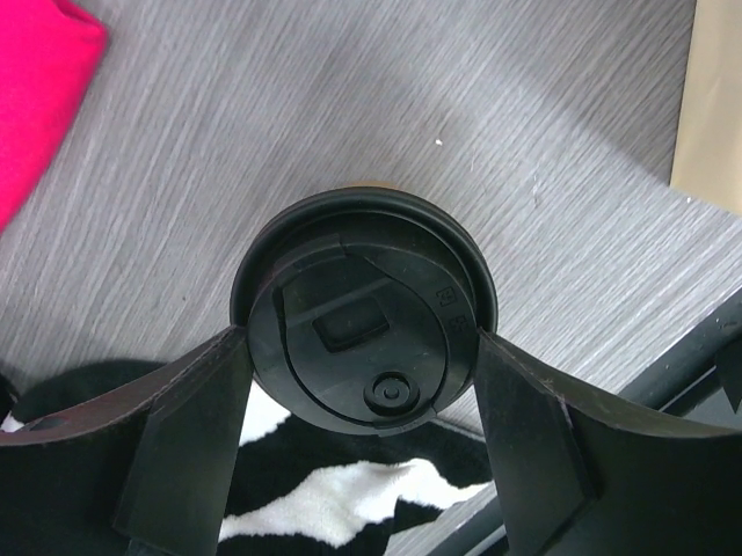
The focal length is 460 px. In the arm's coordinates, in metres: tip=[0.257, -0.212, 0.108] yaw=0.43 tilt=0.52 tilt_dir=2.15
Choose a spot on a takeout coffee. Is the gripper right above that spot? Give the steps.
Takeout coffee: at (361, 307)
Going straight down, the gripper lands at: (361, 336)
Gap right in the picture: about 0.000 m
Gap up in the picture: about 0.013 m
Picture right, in the arm's axes = (cos(yaw), sin(yaw)) = (cos(0.43), sin(0.43)) = (0.909, 0.417)
Picture up, in the arm's axes = (-sin(yaw), cos(yaw)) = (-0.417, 0.909)
Move = gap right * picture right + gap up * picture up = 0.000 * (0.909, 0.417) + 0.013 * (-0.417, 0.909) = (-0.005, 0.012) m
New position = tip + move = (0.257, -0.212) + (-0.005, 0.012) = (0.252, -0.200) m
Distance to move = sqrt((-0.005)^2 + 0.012^2) = 0.013 m
Lined up (within 0.02 m)? 0.013 < 0.02, so yes
